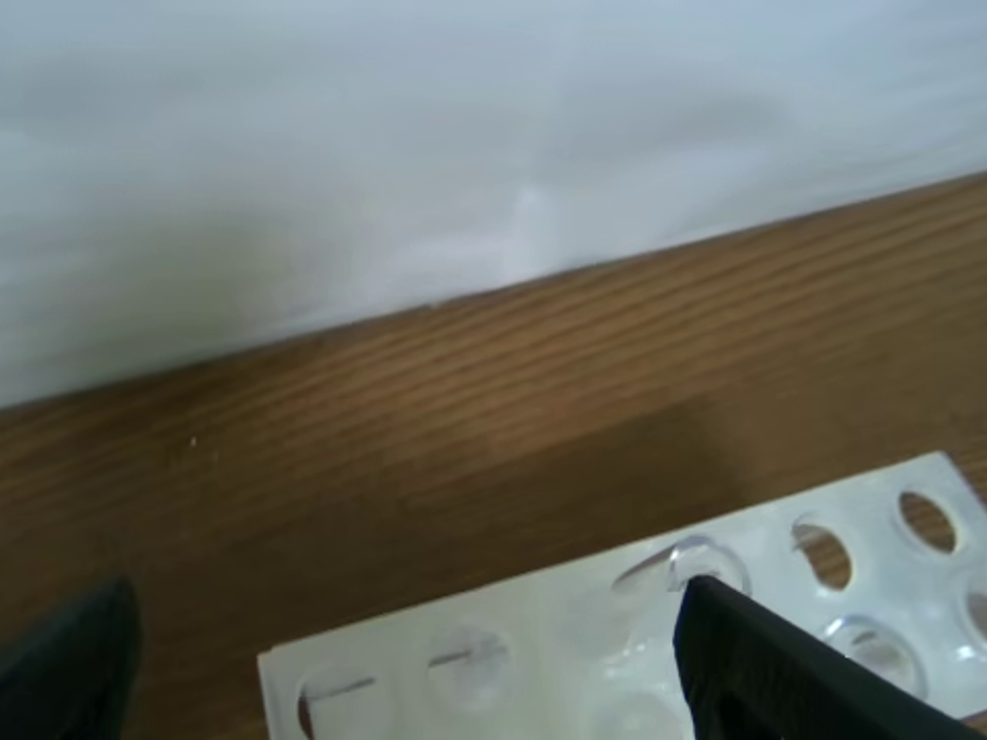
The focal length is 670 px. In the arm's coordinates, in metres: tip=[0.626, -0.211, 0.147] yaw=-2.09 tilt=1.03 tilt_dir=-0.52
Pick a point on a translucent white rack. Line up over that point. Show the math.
Translucent white rack: at (529, 658)
Spot straight below the gripper: (405, 677)
Offset right in the image ≈ 0.028 m
Offset up in the image ≈ 0.004 m
Image right, in the arm's axes = (cos(yaw), sin(yaw)) = (cos(-2.09), sin(-2.09)) = (-0.496, -0.868)
Image up, in the arm's axes = (-sin(yaw), cos(yaw)) = (0.868, -0.496)
Move = offset right × image right + offset up × image up = 0.028 × (-0.496, -0.868) + 0.004 × (0.868, -0.496) = (-0.010, -0.026) m
New position = tip + move = (0.626, -0.211) + (-0.010, -0.026) = (0.616, -0.237) m
Distance to move = √((-0.010)² + (-0.026)²) = 0.028 m
Lined up before moving (within 0.02 m)? 0.028 ≥ 0.02, so no
